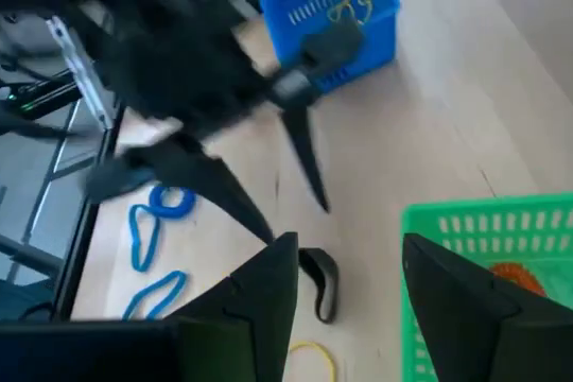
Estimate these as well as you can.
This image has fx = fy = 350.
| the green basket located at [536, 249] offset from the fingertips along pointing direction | 8.0 centimetres. |
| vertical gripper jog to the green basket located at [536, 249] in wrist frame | Down by 4.9 centimetres. |
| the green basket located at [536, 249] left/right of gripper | Right. |
